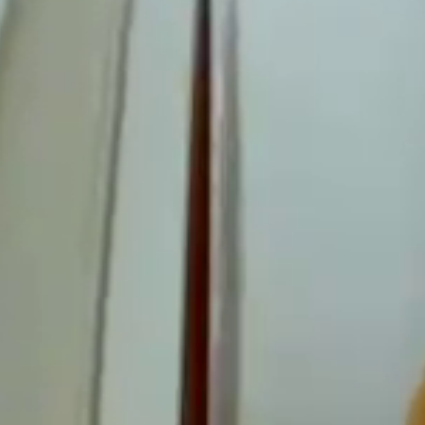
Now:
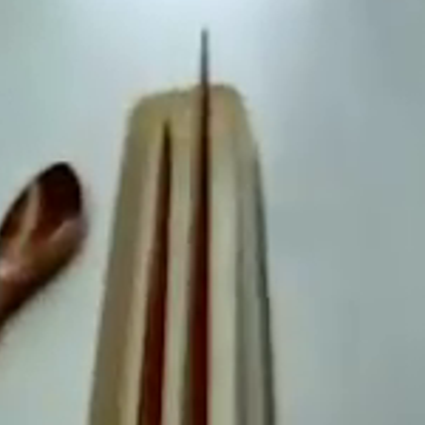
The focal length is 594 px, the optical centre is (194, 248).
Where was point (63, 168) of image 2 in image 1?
out of view
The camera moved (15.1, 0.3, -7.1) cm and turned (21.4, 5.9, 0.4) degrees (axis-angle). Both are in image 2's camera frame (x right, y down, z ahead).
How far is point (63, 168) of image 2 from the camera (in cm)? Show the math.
Same point in image 1: out of view, so can't triangulate
Depth by eye ~ 25.4 cm
